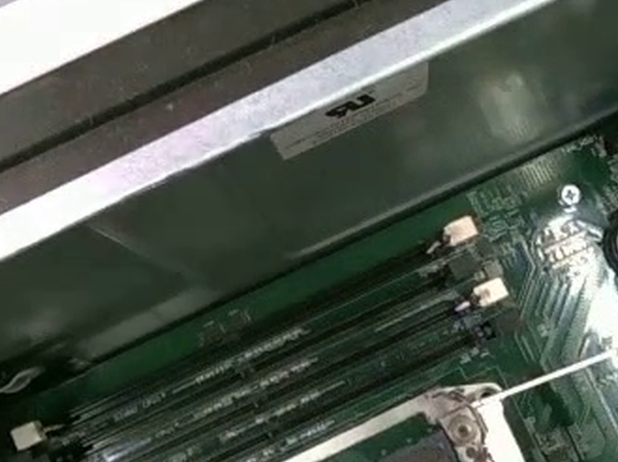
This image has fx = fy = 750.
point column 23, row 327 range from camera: 183 mm
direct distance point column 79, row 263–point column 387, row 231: 112 mm
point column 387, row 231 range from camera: 240 mm
